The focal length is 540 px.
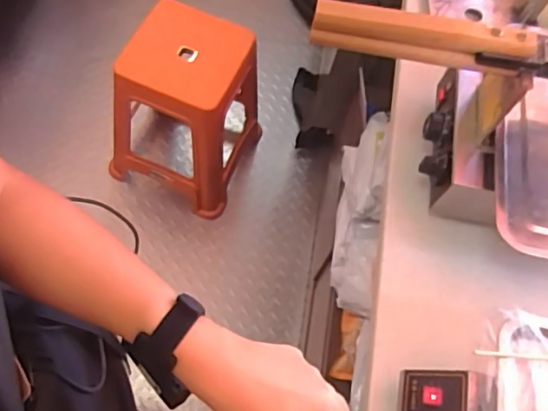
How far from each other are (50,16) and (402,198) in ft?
5.116

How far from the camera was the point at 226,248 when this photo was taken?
5.144 ft

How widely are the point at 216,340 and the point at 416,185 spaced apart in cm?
49.1

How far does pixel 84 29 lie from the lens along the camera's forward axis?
183.2 cm

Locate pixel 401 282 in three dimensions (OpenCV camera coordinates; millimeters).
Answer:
(169, 103, 755)

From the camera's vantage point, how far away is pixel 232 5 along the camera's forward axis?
2010mm

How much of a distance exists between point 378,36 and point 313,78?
47.09 inches

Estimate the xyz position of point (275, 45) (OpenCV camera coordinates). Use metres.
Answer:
(0.000, -0.558, 1.918)

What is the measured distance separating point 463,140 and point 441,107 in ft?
0.246

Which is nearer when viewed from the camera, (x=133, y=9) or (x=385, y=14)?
(x=385, y=14)

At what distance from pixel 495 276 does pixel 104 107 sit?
4.337ft

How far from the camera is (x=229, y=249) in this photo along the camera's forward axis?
1567 millimetres

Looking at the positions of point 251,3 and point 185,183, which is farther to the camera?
point 251,3

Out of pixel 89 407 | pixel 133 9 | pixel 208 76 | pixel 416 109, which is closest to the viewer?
pixel 89 407

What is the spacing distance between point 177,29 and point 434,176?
0.823 meters

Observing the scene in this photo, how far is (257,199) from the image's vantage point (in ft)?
5.423

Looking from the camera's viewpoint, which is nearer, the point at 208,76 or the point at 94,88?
the point at 208,76

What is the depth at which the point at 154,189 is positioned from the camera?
5.260 ft

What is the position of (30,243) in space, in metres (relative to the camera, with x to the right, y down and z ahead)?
(-0.182, 0.028, 0.389)

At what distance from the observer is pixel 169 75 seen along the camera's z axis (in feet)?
4.157

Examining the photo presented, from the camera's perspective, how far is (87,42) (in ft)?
5.955

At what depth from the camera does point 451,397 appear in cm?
60.6

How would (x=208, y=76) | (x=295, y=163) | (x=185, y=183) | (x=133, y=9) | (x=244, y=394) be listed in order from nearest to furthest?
(x=244, y=394), (x=208, y=76), (x=185, y=183), (x=295, y=163), (x=133, y=9)
